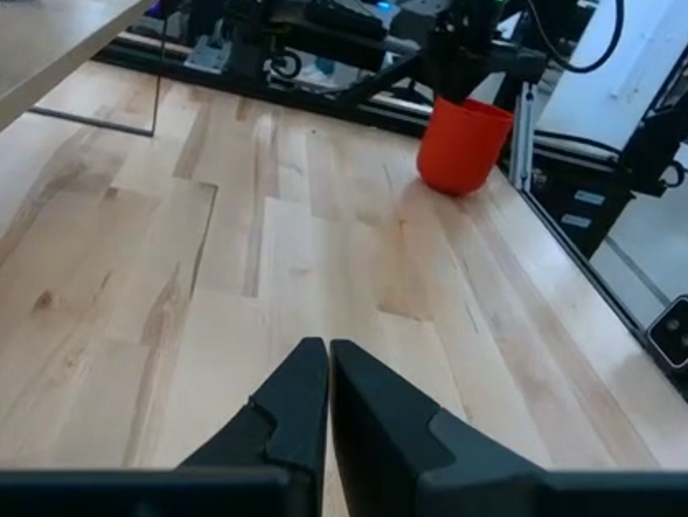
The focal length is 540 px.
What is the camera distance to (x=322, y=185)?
0.592 metres

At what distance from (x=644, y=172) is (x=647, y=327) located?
642mm

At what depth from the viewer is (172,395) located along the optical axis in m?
0.288

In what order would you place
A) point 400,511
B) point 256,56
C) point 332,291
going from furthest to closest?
point 256,56
point 332,291
point 400,511

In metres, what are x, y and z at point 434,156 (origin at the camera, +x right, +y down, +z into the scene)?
(0.108, -0.125, 0.673)

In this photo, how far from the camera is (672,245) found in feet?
10.235

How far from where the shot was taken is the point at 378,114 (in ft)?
2.733

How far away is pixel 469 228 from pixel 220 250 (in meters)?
0.311

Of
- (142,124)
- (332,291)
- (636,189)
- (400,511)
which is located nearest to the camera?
(400,511)

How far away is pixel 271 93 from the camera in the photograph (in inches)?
30.15

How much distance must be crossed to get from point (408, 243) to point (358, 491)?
0.466 metres

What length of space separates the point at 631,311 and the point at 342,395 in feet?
1.747

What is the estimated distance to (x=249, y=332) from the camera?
352mm

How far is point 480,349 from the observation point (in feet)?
1.402

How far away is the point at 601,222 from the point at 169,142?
2.893 ft

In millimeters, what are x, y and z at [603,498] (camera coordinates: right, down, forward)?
(17, 16, 37)

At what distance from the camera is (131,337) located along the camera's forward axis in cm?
31.3

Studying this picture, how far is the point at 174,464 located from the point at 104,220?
0.228m

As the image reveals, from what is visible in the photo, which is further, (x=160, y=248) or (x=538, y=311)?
(x=538, y=311)

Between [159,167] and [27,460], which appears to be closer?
[27,460]

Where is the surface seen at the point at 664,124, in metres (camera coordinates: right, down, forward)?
(0.545, -0.230, 0.990)

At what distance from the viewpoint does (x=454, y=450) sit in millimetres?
64

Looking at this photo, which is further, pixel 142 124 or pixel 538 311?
pixel 142 124
